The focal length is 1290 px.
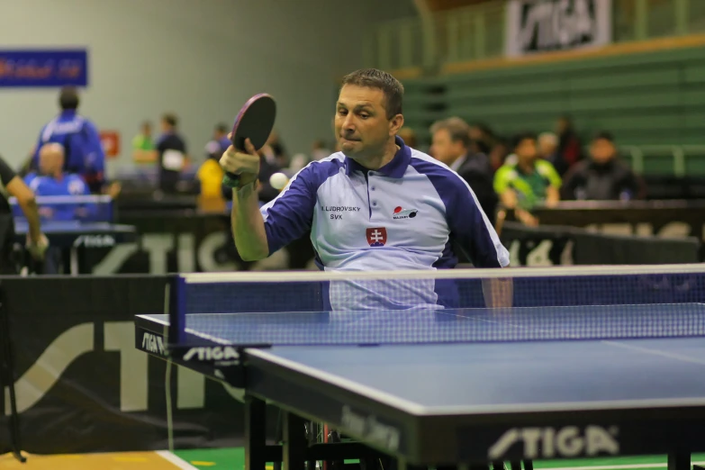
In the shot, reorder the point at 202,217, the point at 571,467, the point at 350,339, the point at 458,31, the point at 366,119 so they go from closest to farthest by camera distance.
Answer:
the point at 350,339
the point at 366,119
the point at 571,467
the point at 202,217
the point at 458,31

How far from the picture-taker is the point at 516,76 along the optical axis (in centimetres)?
2202

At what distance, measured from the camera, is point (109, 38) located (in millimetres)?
27391

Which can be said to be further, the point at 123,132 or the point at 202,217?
the point at 123,132

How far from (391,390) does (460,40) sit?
2179cm

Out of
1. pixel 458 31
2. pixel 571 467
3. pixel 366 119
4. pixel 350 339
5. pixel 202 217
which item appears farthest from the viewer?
pixel 458 31

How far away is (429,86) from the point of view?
24844mm

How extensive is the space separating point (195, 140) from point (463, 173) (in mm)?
20413

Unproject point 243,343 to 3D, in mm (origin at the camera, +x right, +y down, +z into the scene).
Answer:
(-260, 259, 3080)

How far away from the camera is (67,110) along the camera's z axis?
1226 cm

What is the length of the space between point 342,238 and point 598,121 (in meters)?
16.5

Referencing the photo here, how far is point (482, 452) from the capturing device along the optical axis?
2242 mm

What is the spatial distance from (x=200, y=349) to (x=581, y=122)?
17.9 m

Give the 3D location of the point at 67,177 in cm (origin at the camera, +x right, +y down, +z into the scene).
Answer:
(-241, -48, 1089)

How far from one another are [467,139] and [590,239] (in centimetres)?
114

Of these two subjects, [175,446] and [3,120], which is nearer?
[175,446]

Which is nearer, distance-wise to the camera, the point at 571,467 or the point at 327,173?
the point at 327,173

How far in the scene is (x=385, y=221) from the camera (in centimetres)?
404

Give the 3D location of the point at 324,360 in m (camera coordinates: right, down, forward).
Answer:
(-0.06, 0.29, 2.94)

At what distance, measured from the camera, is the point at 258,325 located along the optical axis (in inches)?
144

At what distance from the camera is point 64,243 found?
933 cm

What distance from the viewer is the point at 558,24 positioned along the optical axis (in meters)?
19.9

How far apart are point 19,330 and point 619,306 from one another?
10.3 feet
